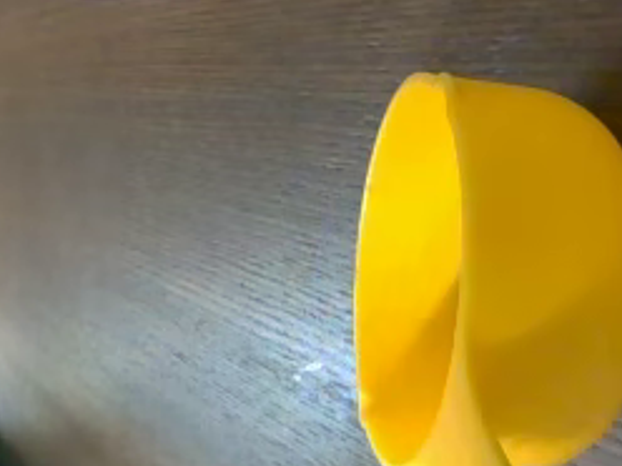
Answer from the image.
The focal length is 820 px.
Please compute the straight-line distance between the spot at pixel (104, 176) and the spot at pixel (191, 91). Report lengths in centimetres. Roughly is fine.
8
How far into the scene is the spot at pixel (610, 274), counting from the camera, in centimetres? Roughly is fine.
13
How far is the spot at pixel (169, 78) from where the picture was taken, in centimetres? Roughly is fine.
27
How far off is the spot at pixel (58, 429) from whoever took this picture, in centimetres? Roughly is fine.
38
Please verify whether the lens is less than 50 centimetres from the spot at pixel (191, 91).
yes
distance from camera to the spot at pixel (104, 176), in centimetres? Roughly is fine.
32
